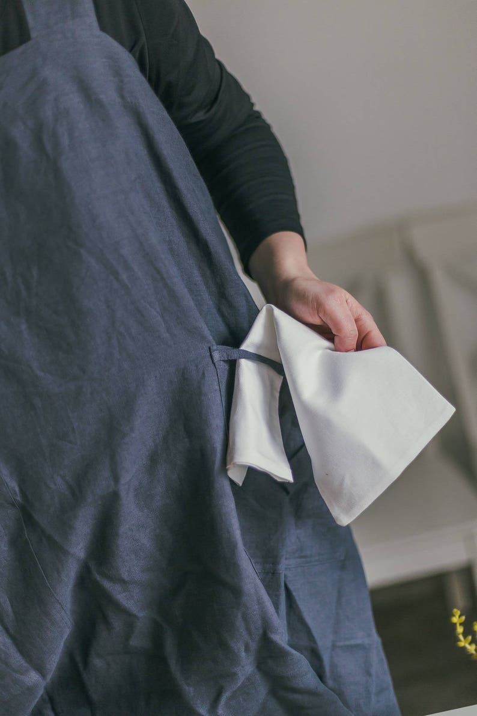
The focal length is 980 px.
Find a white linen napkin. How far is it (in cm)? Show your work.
Pixel: (330, 413)
Endpoints: (235, 379), (424, 445)
Size in the image = sqrt((424 - 235)**2 + (445 - 379)**2) = 200 px
Actual size ~ 22.0 cm
Depth = focal length * actual size / size in the image = 980 * 22.0 / 200 = 107.8 cm
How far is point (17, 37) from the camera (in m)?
1.11
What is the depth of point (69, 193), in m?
1.05
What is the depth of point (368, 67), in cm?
159.7
